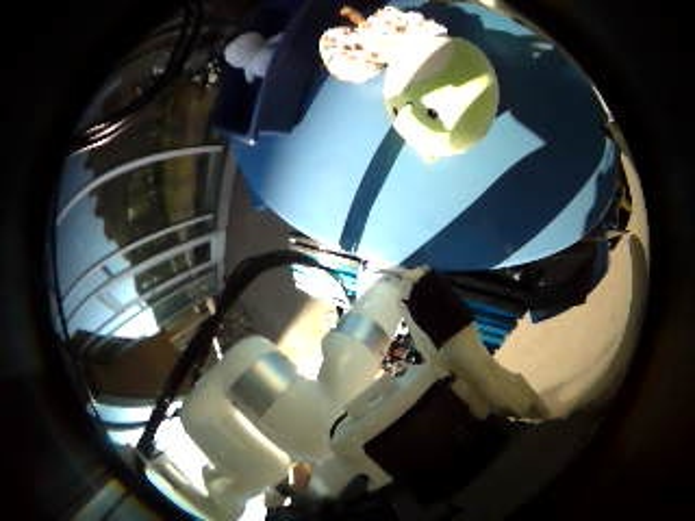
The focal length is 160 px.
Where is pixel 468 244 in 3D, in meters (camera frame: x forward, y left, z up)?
(0.200, -0.170, 0.017)

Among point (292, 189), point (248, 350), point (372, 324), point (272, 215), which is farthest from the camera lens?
point (272, 215)

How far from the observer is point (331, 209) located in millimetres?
298

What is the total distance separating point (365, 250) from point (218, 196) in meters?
2.399

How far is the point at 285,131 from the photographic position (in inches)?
9.60

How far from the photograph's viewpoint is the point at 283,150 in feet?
0.981

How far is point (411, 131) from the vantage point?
123 millimetres

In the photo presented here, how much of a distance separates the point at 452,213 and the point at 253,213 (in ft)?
6.873

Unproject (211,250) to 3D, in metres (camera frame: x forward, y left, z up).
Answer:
(2.509, 2.487, 0.105)

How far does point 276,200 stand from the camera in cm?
36.7

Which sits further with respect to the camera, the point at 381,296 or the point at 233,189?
the point at 233,189

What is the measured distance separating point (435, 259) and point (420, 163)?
14.1cm

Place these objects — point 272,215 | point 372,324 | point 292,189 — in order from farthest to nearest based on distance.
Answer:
point 272,215 > point 292,189 > point 372,324

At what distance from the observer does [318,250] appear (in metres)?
0.423

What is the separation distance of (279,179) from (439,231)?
1.110 ft

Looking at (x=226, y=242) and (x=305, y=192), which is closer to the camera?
(x=305, y=192)

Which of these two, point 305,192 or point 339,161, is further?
point 305,192

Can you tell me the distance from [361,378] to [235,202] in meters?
2.516

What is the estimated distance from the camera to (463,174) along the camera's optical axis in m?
0.169

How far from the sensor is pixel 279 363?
0.169 m

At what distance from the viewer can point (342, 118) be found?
0.215 m

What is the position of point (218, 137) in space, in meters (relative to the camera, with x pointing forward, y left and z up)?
(1.226, 1.392, 1.286)

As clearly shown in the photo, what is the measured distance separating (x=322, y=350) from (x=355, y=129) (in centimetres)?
32.9
